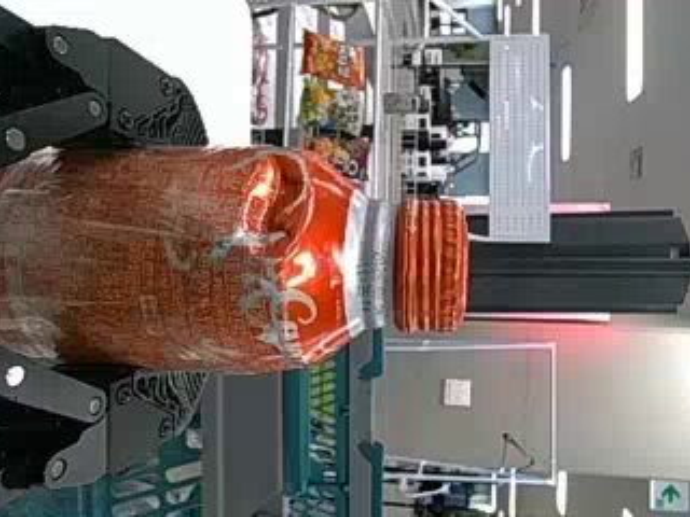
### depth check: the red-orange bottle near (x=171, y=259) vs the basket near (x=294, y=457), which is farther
basket

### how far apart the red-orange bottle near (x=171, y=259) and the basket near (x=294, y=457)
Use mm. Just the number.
175

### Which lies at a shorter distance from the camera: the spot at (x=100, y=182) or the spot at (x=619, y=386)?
spot at (x=100, y=182)

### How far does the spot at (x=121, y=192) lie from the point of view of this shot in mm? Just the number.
137

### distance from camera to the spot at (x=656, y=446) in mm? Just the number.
2000

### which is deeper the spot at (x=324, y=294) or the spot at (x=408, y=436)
spot at (x=408, y=436)

